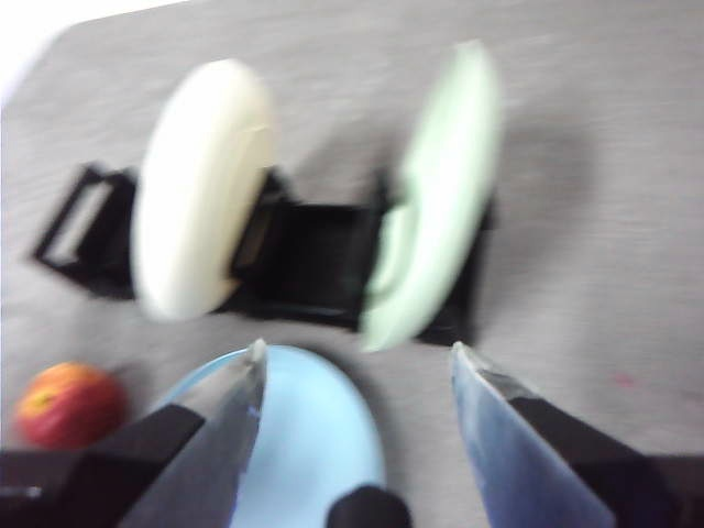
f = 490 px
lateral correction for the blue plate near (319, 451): Left.
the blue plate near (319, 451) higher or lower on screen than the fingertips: Lower.
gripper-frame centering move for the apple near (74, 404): 21.4cm left, 16.2cm down.
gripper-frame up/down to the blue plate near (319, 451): 17.8cm down.
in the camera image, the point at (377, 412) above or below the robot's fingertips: Below.
